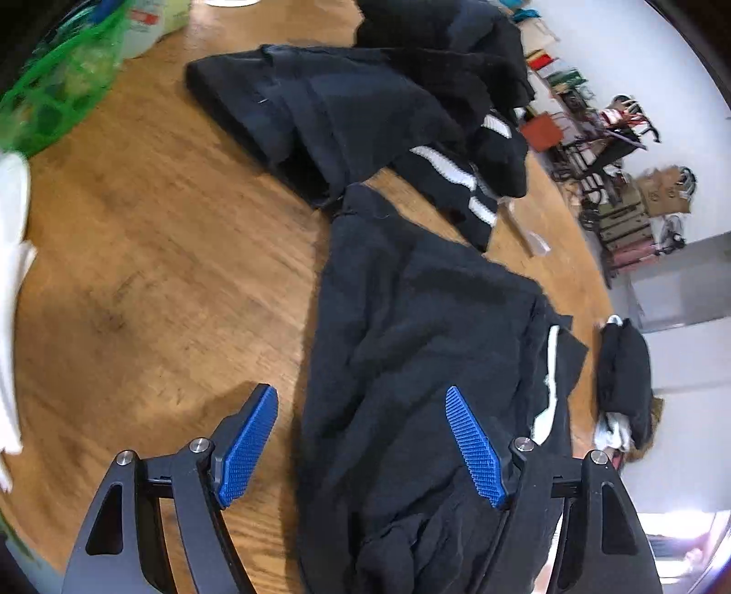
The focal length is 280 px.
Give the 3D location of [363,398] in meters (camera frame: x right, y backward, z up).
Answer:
(0.000, -0.149, -0.046)

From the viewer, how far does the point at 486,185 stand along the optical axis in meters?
0.234

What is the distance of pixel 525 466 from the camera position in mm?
62

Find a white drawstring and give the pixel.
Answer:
[551,365]

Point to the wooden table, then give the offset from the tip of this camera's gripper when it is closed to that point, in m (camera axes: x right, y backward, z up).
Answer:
(151, 256), offset (-0.106, 0.020, 0.064)

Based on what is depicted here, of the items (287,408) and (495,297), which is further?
(495,297)

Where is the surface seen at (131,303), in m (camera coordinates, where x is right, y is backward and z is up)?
(-0.112, -0.103, 0.005)

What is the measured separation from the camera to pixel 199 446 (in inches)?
2.70

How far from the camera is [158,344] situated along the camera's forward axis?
108 millimetres

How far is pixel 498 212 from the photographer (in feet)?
0.846

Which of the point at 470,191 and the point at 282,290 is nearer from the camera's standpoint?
the point at 282,290

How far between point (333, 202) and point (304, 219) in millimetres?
22

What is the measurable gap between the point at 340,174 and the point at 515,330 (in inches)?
7.46

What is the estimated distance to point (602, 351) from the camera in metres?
0.364

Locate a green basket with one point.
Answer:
[50,91]

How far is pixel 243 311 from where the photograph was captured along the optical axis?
13.1 cm

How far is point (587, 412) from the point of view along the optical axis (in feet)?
1.097

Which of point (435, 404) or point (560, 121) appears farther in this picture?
point (560, 121)

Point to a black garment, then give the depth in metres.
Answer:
[425,347], 0.175 metres

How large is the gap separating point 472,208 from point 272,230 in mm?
160

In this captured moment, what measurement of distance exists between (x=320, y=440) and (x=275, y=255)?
0.325ft
